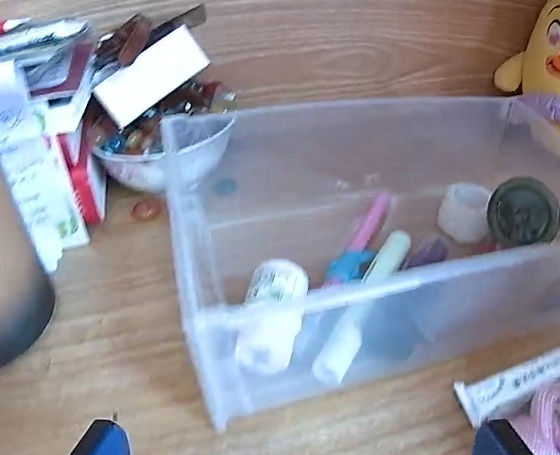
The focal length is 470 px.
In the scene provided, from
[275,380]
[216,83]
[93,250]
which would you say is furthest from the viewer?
[216,83]

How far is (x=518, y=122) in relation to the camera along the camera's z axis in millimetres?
310

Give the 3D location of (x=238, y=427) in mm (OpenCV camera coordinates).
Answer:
(-19, 90, 195)

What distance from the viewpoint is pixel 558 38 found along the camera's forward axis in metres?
0.334

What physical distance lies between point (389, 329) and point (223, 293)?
109 mm

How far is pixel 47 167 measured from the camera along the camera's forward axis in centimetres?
25.8

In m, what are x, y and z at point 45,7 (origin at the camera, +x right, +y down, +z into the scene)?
(-0.176, -0.174, 0.291)

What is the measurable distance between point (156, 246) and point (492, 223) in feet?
0.673

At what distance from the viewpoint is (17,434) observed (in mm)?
187

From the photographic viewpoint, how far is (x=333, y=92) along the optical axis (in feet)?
1.335

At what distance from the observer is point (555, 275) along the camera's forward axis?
191 millimetres

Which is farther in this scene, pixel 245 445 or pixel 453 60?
pixel 453 60

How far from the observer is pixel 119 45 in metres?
0.287

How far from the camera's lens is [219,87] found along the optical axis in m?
0.335

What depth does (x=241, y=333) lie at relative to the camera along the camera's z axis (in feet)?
0.504

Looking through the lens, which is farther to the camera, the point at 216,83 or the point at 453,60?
the point at 453,60

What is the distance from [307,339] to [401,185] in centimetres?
19.9

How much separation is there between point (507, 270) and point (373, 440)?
0.095m

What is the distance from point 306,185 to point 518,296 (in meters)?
0.165

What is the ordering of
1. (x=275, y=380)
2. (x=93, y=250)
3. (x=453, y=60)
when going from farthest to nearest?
(x=453, y=60), (x=93, y=250), (x=275, y=380)

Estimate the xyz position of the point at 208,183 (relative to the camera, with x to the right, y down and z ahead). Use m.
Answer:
(-0.047, -0.029, 0.301)

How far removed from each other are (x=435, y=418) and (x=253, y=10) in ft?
1.046
